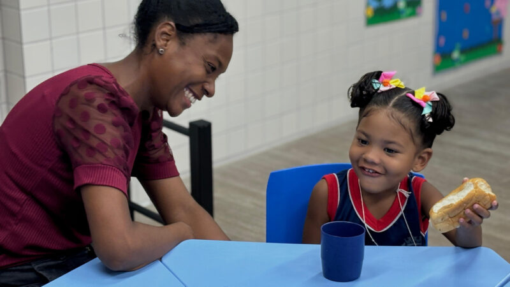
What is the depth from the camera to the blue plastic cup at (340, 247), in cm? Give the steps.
Opposite edges: (342, 221), (342, 282)
True size parallel to the image plane: about 10.5 cm
Size in the image = 282 - 221 = 61 px
Focal length: about 1150 px
Depth = focal length * true size / size in the image = 1150 * 10.5 / 61 = 198.0 cm
